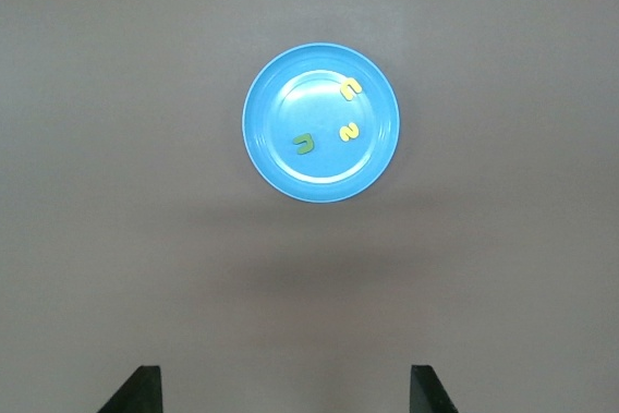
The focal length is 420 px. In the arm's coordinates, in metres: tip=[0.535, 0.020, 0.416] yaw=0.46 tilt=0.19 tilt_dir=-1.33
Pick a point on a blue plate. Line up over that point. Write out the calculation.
Blue plate: at (322, 118)
Where the gripper would land: (318, 179)
Offset right in the picture: about 0.006 m
Offset up in the picture: about 0.078 m
Picture right, in the arm's axes = (cos(yaw), sin(yaw)) = (cos(0.46), sin(0.46)) = (0.896, 0.444)
Picture up, in the arm's axes = (-sin(yaw), cos(yaw)) = (-0.444, 0.896)
Move = offset right * picture right + offset up * picture up = 0.006 * (0.896, 0.444) + 0.078 * (-0.444, 0.896) = (-0.029, 0.073) m
New position = tip + move = (0.535, 0.020) + (-0.029, 0.073) = (0.506, 0.093) m
Distance to move = sqrt((-0.029)^2 + 0.073^2) = 0.079 m
Lined up already (within 0.02 m)? 0.079 >= 0.02, so no
